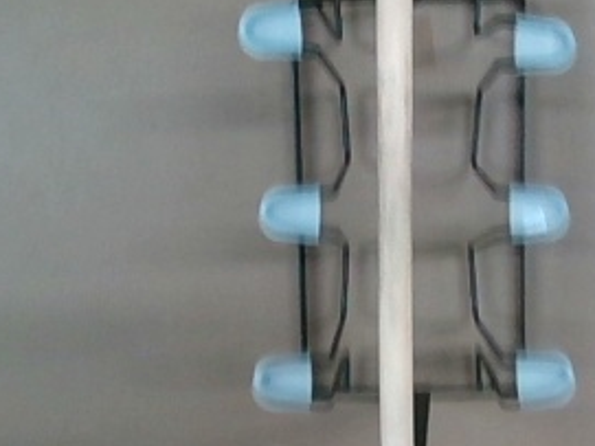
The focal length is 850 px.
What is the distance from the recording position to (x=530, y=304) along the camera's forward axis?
48.4 centimetres

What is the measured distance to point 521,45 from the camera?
34.0 centimetres

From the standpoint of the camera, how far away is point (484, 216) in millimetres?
486

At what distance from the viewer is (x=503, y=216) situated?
0.484 metres

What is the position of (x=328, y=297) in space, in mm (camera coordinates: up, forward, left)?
(-44, 503, -19)

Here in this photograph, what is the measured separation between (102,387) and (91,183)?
0.121 metres

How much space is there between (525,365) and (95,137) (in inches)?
11.12

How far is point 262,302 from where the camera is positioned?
510mm

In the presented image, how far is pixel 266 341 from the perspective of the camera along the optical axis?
51.1 centimetres

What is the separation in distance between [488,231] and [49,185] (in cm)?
25.7

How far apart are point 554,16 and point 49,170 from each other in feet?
0.994

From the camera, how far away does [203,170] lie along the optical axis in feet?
1.682

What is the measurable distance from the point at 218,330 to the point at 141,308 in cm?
4.7

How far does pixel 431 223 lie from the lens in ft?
1.613

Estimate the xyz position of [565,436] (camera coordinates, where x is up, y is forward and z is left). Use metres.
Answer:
(-0.127, 0.483, -0.159)

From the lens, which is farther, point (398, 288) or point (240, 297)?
point (240, 297)

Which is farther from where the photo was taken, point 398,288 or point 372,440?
point 372,440

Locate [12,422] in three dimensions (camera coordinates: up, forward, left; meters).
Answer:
(-0.123, 0.540, 0.172)

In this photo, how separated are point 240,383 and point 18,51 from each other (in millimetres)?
228

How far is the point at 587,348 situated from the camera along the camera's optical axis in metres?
0.479
